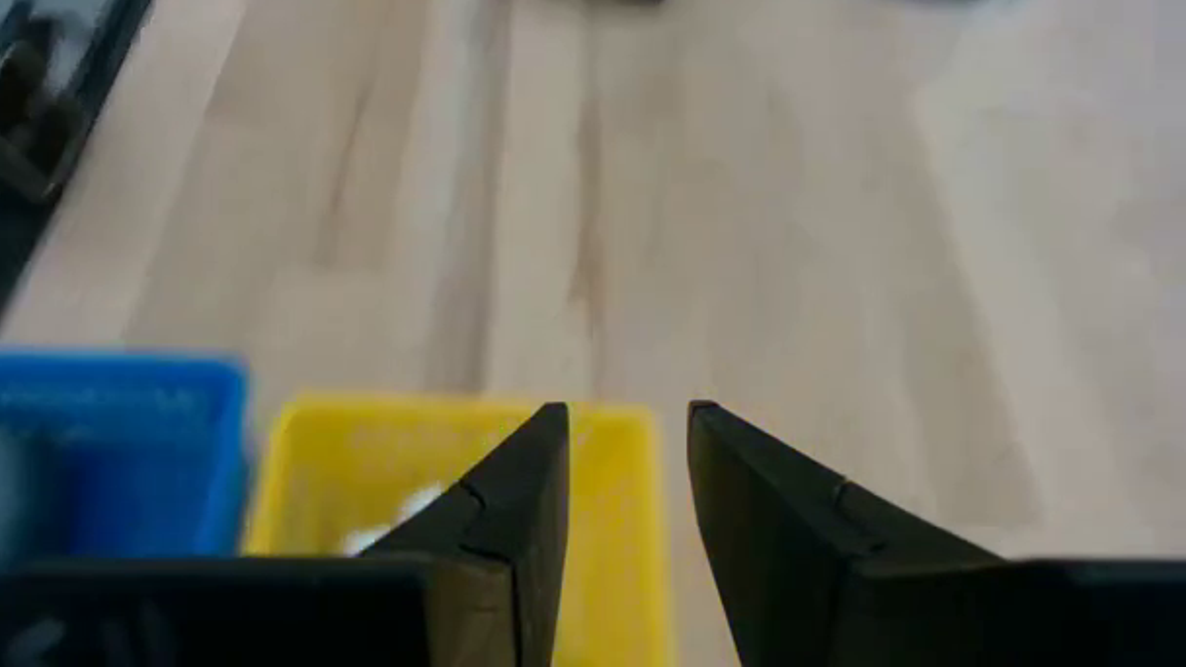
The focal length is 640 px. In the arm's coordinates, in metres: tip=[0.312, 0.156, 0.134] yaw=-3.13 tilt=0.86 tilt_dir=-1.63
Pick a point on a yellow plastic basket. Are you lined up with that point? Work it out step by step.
Yellow plastic basket: pixel (611, 455)
Going straight down, the gripper lands at: (564, 554)
Offset right in the picture ~ 0.011 m
Offset up in the picture ~ 0.025 m
Picture right, in the arm's axes = (cos(yaw), sin(yaw)) = (cos(-3.13), sin(-3.13)) = (-1.000, -0.012)
Picture up, in the arm's axes = (-sin(yaw), cos(yaw)) = (0.012, -1.000)
Move = offset right * picture right + offset up * picture up = 0.011 * (-1.000, -0.012) + 0.025 * (0.012, -1.000) = (-0.011, -0.025) m
Target = tip + move = (0.312, 0.156) + (-0.011, -0.025) = (0.301, 0.131) m
Distance to move = sqrt((-0.011)**2 + (-0.025)**2) = 0.027 m
Lined up (within 0.02 m)? 0.027 >= 0.02, so no
